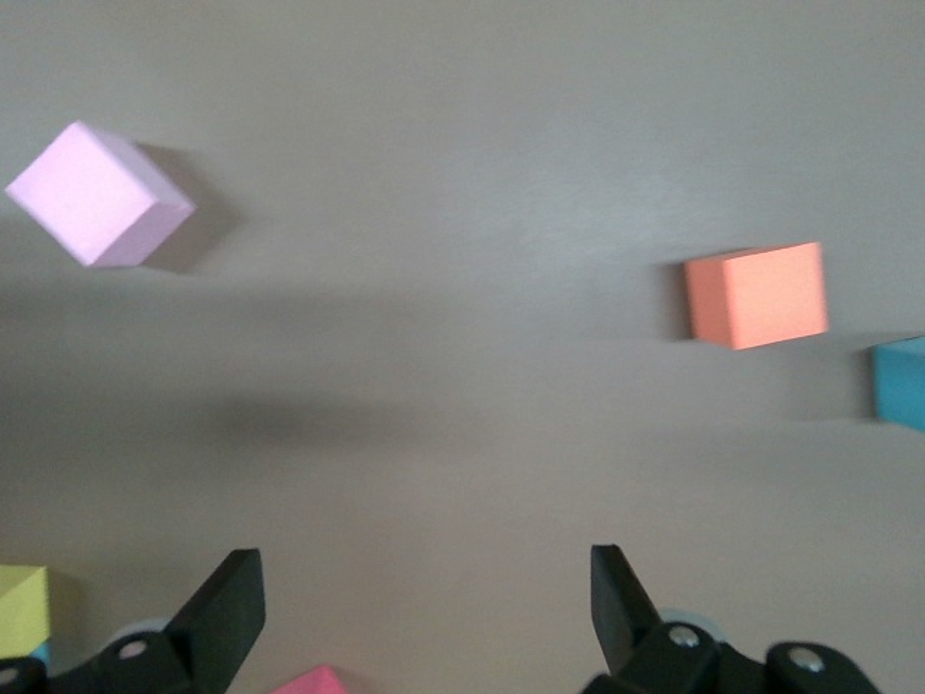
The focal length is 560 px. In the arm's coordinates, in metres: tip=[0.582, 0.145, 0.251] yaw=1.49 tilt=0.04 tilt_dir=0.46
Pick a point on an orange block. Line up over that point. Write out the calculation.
Orange block: pixel (756, 297)
Where the gripper would land: (441, 379)
Gap right in the picture ~ 0.203 m
Gap up in the picture ~ 0.063 m
Picture right, in the arm's axes = (cos(yaw), sin(yaw)) = (cos(1.49), sin(1.49)) = (0.081, 0.997)
Picture up, in the arm's axes = (-sin(yaw), cos(yaw)) = (-0.997, 0.081)
Move = gap right * picture right + gap up * picture up = 0.203 * (0.081, 0.997) + 0.063 * (-0.997, 0.081) = (-0.046, 0.207) m
Target = tip + move = (0.582, 0.145) + (-0.046, 0.207) = (0.536, 0.352) m
Distance to move = sqrt((-0.046)**2 + 0.207**2) = 0.212 m
Lined up to begin with (within 0.02 m)? 0.212 >= 0.02, so no
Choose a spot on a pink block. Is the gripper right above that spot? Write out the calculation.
Pink block: pixel (91, 188)
Where the gripper would land: (441, 379)
Gap right in the picture ~ -0.205 m
Gap up in the picture ~ 0.132 m
Picture right, in the arm's axes = (cos(yaw), sin(yaw)) = (cos(1.49), sin(1.49)) = (0.081, 0.997)
Picture up, in the arm's axes = (-sin(yaw), cos(yaw)) = (-0.997, 0.081)
Move = gap right * picture right + gap up * picture up = -0.205 * (0.081, 0.997) + 0.132 * (-0.997, 0.081) = (-0.148, -0.194) m
Target = tip + move = (0.582, 0.145) + (-0.148, -0.194) = (0.434, -0.049) m
Distance to move = sqrt((-0.148)**2 + (-0.194)**2) = 0.244 m
Lined up (within 0.02 m)? 0.244 >= 0.02, so no
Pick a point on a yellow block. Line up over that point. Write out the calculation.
Yellow block: pixel (23, 584)
Where the gripper would land: (441, 379)
Gap right in the picture ~ -0.307 m
Gap up in the picture ~ -0.143 m
Picture right, in the arm's axes = (cos(yaw), sin(yaw)) = (cos(1.49), sin(1.49)) = (0.081, 0.997)
Picture up, in the arm's axes = (-sin(yaw), cos(yaw)) = (-0.997, 0.081)
Move = gap right * picture right + gap up * picture up = -0.307 * (0.081, 0.997) + (-0.143) * (-0.997, 0.081) = (0.118, -0.318) m
Target = tip + move = (0.582, 0.145) + (0.118, -0.318) = (0.700, -0.173) m
Distance to move = sqrt(0.118**2 + (-0.318)**2) = 0.339 m
Lined up to begin with (within 0.02 m)? 0.339 >= 0.02, so no
